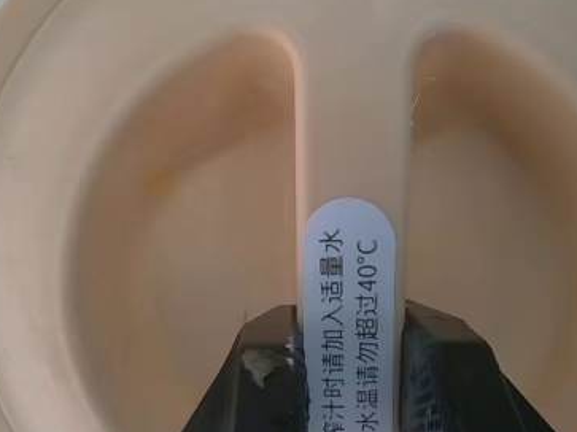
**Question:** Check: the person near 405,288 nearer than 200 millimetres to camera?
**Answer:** I can't tell, because I don't see any person.

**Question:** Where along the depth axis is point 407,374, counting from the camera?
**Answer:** It's 87 millimetres away.

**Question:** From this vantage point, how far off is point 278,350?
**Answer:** 78 millimetres or so.

